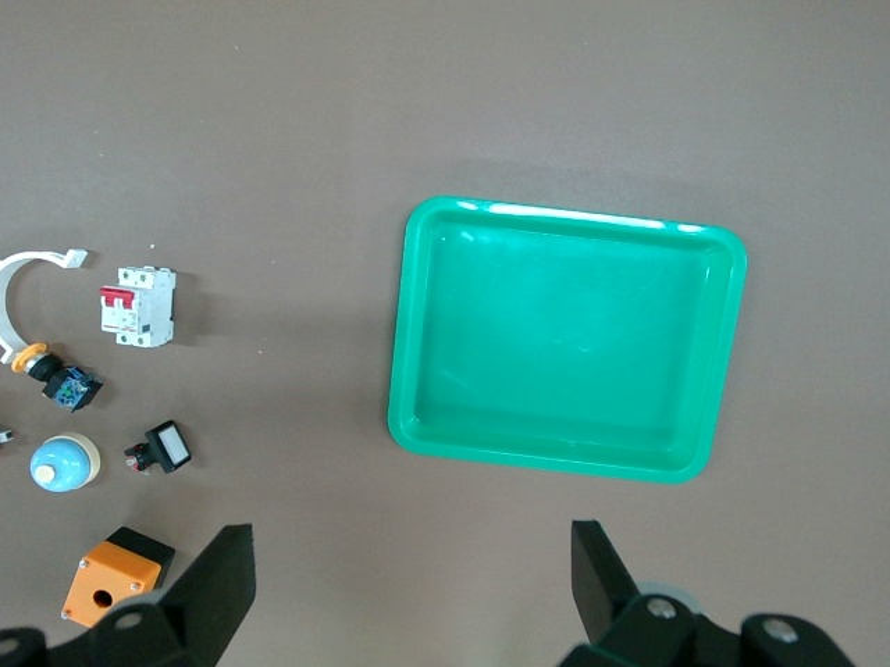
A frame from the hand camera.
Q1. Suppose the image were accidentally flipped left-to-right. On which side of centre would the breaker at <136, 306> then be, right or left?
A1. right

Q2. Held at the same distance in front of a wrist camera, which would block more of the view, the breaker or the green tray at <563, 336>?
A2. the green tray

Q3. Would cropping away the right half of this picture keep the breaker in view?
A3. yes

Q4. Which would be more likely to stick out past the edges of a small coaster if placed on it, the green tray at <563, 336> or the breaker?
A4. the green tray

